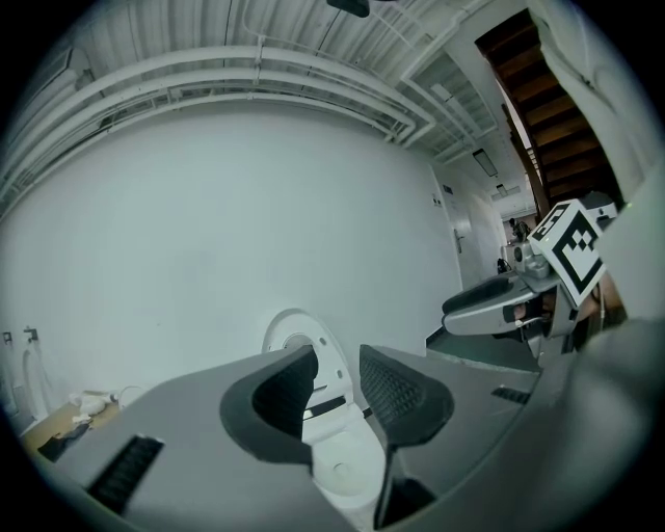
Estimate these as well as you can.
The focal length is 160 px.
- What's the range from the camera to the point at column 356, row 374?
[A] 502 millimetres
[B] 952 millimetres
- B
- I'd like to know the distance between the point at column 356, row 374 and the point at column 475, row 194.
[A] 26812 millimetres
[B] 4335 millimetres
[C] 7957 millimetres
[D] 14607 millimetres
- B
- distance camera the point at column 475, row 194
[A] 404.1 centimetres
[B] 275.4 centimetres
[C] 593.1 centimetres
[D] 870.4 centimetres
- B
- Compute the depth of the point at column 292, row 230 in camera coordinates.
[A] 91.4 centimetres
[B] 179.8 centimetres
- A
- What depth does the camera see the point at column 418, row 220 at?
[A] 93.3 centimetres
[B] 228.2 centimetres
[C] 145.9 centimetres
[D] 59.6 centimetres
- C
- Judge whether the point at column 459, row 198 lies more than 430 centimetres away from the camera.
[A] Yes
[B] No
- B
